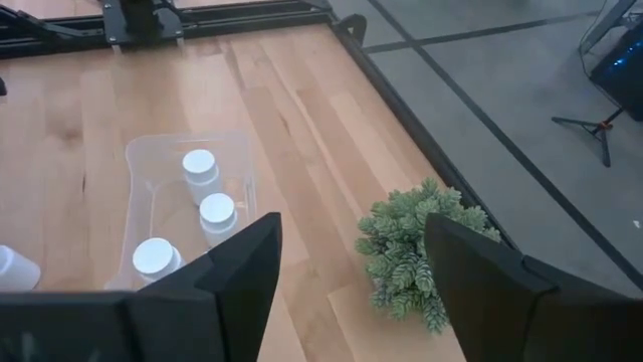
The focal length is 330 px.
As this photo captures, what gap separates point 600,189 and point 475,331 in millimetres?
2210

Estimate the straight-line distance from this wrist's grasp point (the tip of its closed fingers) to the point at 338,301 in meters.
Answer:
0.299

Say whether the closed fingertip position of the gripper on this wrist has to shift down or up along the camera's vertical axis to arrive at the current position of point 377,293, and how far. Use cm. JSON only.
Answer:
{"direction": "down", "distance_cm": 9.4}

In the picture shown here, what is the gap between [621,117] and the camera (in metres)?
2.121

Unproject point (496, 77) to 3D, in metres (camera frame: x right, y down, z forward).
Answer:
(1.182, -0.687, 2.175)

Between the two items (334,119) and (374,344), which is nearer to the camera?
(374,344)

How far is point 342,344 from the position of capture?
35.6cm

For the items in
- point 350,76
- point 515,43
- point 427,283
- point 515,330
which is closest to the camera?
point 515,330

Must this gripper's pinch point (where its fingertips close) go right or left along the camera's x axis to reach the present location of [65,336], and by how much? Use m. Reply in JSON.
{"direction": "left", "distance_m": 0.039}

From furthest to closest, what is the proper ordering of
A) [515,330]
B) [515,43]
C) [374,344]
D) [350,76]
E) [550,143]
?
[515,43], [550,143], [350,76], [374,344], [515,330]

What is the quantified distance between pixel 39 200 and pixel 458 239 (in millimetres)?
498

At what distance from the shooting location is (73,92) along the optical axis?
1.662 feet

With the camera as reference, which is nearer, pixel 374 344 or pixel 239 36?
pixel 374 344

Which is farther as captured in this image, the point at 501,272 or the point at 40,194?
the point at 40,194

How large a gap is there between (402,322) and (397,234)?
0.131 m

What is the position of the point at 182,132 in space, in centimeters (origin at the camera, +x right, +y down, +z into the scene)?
(-21.1, -7.2, 49.0)

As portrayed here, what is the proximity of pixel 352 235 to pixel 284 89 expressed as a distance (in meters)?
0.292

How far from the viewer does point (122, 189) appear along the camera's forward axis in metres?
0.422

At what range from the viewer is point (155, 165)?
45.0 centimetres

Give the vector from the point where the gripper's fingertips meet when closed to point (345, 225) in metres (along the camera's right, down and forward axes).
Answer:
(0.021, 0.043, 0.329)

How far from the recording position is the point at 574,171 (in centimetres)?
178.1

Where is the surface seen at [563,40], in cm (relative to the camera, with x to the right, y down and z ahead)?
(195.2, -112.4, 259.6)

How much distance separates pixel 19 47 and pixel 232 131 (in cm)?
38.1

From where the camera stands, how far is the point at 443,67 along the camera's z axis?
2.155 meters

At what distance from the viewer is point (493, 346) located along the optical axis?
7.1 centimetres

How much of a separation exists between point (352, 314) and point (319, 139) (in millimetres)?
266

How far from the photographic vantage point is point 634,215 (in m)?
1.661
